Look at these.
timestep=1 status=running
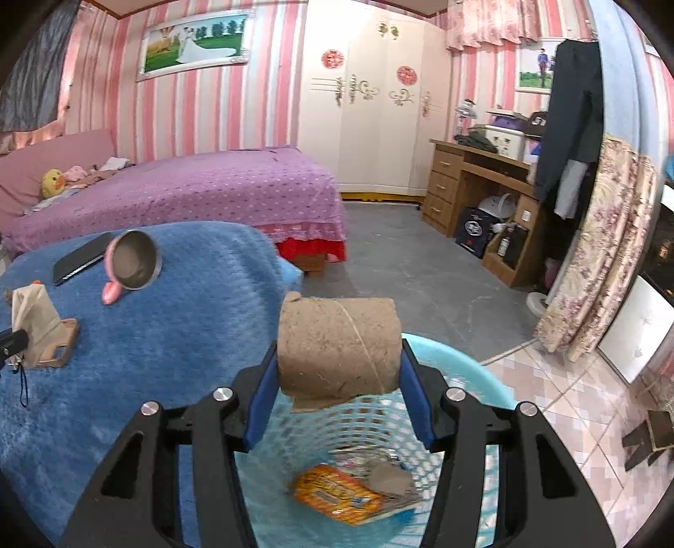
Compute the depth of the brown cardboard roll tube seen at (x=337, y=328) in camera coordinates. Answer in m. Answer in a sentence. By my estimate, the brown cardboard roll tube seen at (x=337, y=328) is 0.11 metres from the camera.
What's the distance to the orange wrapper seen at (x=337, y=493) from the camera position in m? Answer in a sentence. The camera depth at the orange wrapper seen at (x=337, y=493) is 0.23 metres.
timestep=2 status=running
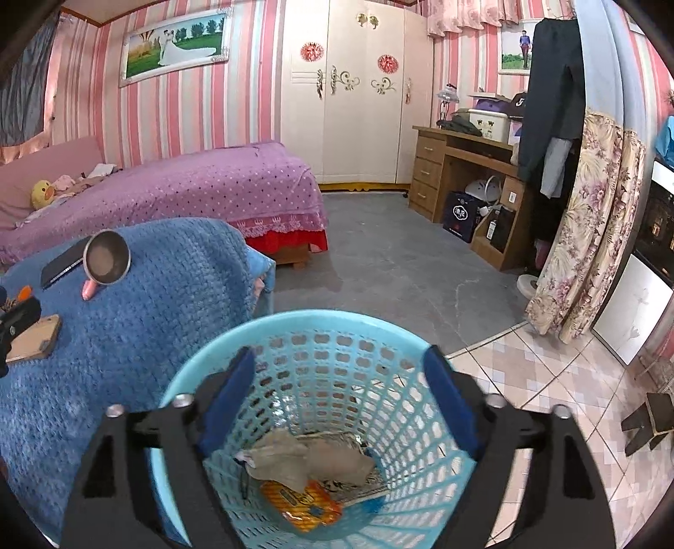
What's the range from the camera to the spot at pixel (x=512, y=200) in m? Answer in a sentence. Along the camera's viewing axis, the spot at pixel (x=512, y=200) is 1.16 metres out.
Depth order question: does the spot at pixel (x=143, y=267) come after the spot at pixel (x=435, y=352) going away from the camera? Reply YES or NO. YES.
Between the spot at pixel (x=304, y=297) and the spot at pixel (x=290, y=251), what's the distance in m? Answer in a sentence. As the crow flies, the spot at pixel (x=304, y=297) to the spot at pixel (x=290, y=251) is 0.23 metres.
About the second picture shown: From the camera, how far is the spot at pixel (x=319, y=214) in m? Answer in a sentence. The spot at pixel (x=319, y=214) sits 1.03 metres from the camera.
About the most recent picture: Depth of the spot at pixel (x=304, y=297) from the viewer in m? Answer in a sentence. The camera is separated from the spot at pixel (x=304, y=297) by 1.08 metres.
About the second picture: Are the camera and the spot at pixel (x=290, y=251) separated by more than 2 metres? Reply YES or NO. NO.
